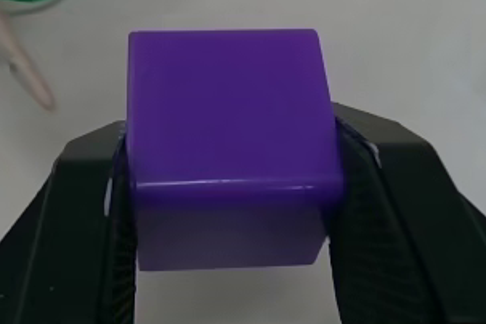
[INFO] the purple cube grasp width: 2.8 centimetres
[INFO] the purple cube depth estimate: 8.4 centimetres
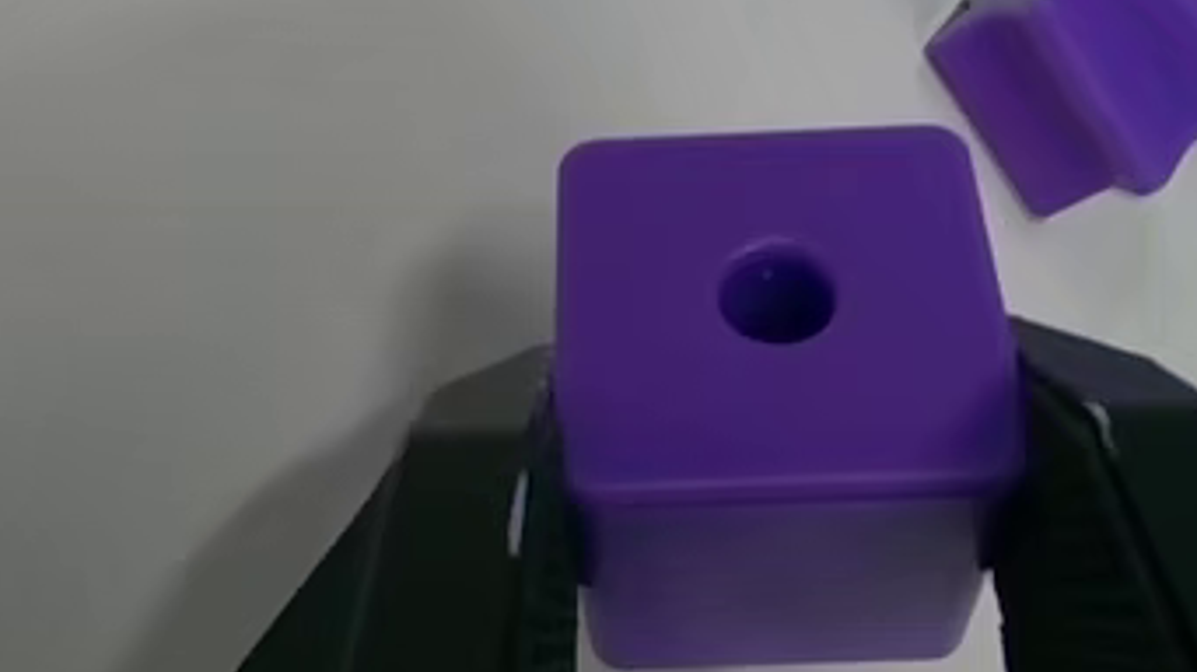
[INFO] the purple cube depth estimate: 8.6 centimetres
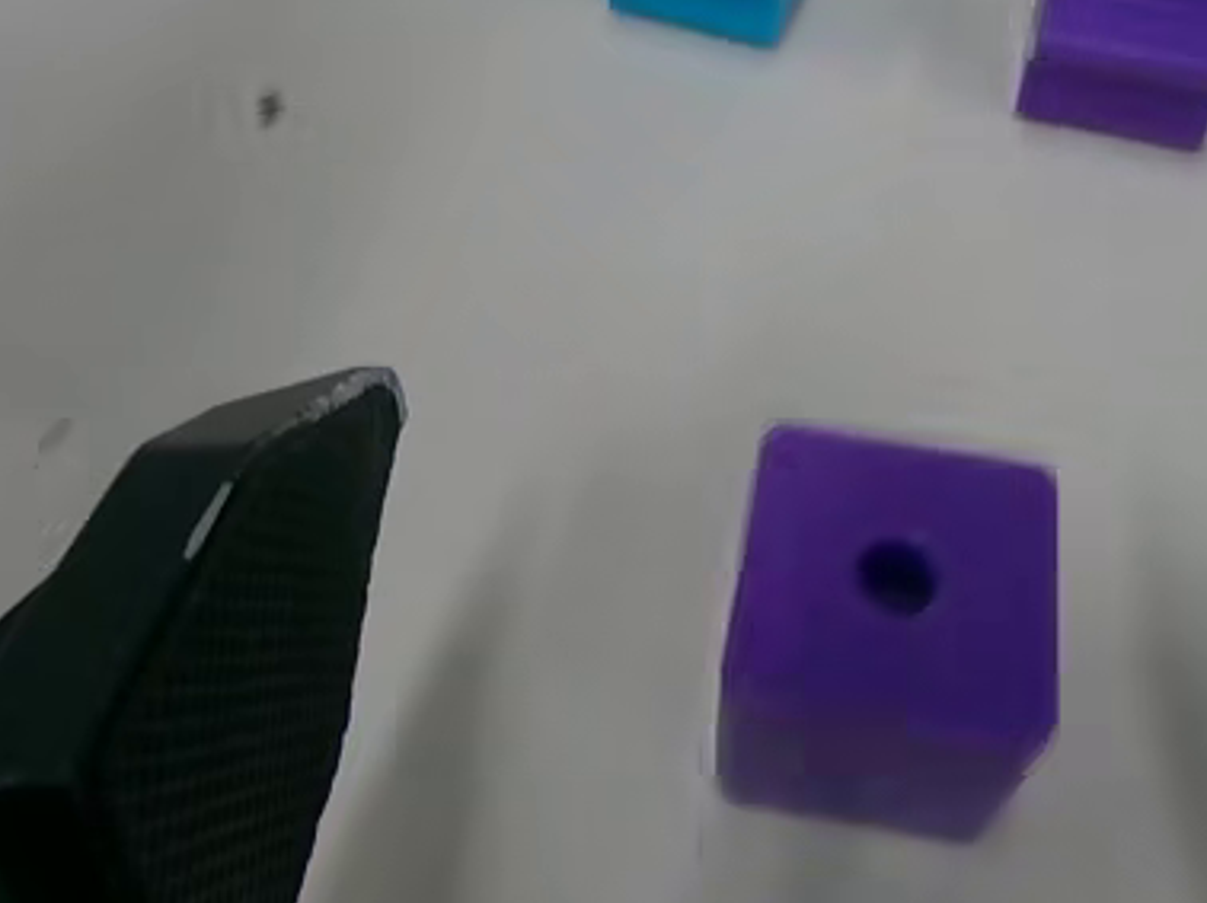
[INFO] the purple cube depth estimate: 10.8 centimetres
